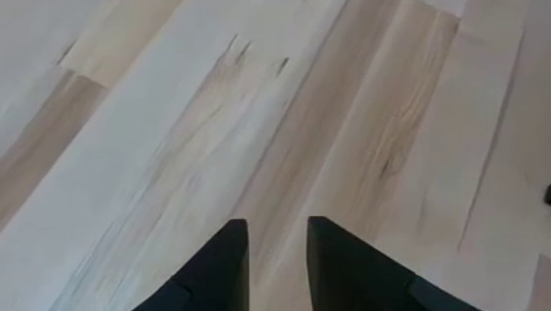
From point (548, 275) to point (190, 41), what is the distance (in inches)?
9.88

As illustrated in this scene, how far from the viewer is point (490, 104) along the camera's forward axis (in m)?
0.321

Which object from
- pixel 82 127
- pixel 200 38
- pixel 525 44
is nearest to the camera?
pixel 82 127

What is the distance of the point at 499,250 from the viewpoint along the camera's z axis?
27.6cm

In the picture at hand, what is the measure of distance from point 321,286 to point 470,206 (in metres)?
0.220

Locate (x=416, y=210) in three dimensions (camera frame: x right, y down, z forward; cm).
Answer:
(7.9, 3.2, 27.7)

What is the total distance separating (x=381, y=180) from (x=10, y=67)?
23.1cm

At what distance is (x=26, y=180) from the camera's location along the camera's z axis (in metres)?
0.244

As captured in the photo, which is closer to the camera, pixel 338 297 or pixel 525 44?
pixel 338 297

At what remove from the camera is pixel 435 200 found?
282 millimetres

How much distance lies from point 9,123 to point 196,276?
0.232m

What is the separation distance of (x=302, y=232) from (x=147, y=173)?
91 mm

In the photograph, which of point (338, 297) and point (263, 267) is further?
point (263, 267)

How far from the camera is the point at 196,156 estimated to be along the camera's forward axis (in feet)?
0.878

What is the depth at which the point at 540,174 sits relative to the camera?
30.3 cm

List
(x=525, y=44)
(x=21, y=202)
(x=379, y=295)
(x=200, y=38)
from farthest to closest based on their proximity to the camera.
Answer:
(x=525, y=44) > (x=200, y=38) > (x=21, y=202) > (x=379, y=295)

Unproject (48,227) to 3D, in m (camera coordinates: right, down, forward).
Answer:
(-0.118, 0.037, 0.236)

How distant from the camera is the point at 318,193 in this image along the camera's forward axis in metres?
0.272

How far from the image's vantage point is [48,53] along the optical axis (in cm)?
28.0

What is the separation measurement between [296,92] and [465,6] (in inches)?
6.12

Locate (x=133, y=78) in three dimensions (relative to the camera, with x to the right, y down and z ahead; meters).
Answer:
(-0.087, -0.047, 0.283)

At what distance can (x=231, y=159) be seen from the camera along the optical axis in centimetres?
27.1

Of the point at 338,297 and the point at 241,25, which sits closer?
the point at 338,297
